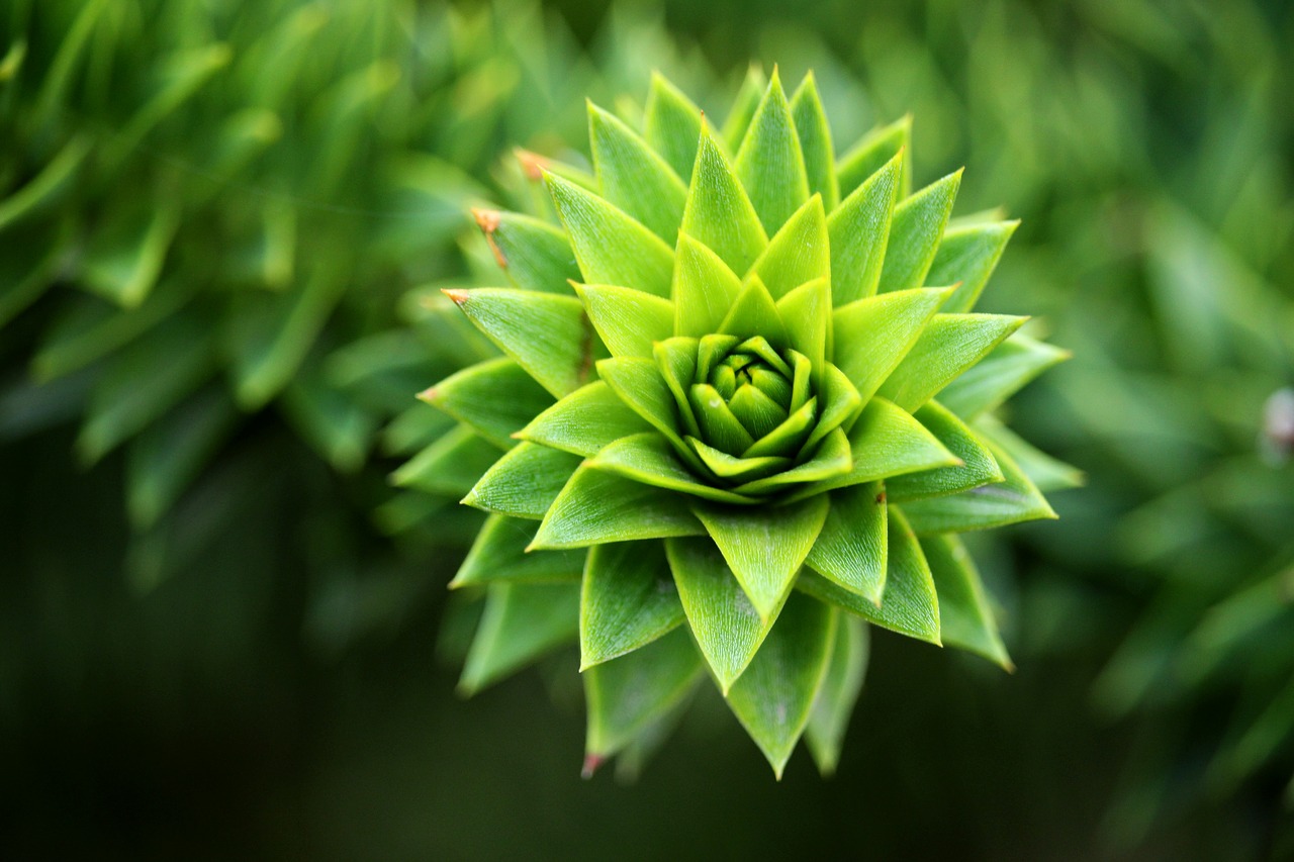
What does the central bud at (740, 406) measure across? 19 mm
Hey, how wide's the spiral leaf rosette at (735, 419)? 82 mm
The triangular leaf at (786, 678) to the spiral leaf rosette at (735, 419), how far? 32 mm
